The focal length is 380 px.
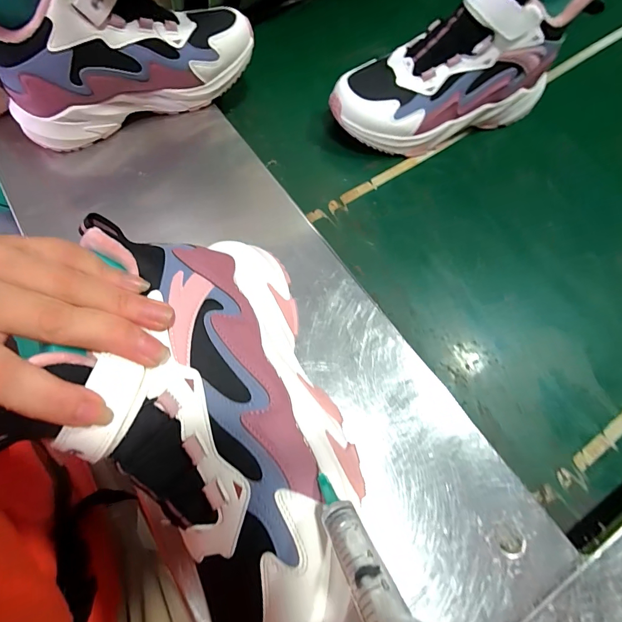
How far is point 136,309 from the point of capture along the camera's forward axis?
7.21 inches

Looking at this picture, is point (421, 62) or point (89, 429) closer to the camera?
point (89, 429)

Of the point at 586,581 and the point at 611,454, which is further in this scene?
the point at 611,454

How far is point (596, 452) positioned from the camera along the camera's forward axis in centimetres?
34.2

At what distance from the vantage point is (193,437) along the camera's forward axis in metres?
0.186

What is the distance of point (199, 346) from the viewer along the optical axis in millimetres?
200

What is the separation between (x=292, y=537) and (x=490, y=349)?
268 mm

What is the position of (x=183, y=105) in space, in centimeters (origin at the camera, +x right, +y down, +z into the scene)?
(-13.9, -22.0, 39.9)

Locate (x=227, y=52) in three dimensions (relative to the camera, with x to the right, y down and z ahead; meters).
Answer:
(-0.087, -0.262, 0.382)

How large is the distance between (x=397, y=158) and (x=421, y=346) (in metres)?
0.221

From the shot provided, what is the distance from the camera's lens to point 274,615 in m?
0.173

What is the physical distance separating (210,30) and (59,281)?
0.328 m

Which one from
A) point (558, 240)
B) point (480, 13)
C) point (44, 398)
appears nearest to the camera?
point (44, 398)

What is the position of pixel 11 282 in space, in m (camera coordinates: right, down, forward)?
(-0.138, -0.013, 0.161)

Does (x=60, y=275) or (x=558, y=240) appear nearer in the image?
(x=60, y=275)

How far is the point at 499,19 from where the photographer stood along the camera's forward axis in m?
0.373

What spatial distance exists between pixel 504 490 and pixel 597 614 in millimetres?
81

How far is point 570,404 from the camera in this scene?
35.9cm

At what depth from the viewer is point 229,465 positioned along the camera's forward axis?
18.7 cm

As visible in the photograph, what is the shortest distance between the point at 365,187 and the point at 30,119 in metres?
0.342

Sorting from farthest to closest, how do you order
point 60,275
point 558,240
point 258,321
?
point 558,240 → point 258,321 → point 60,275

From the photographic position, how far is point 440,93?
1.354ft

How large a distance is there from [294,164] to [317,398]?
29.8cm
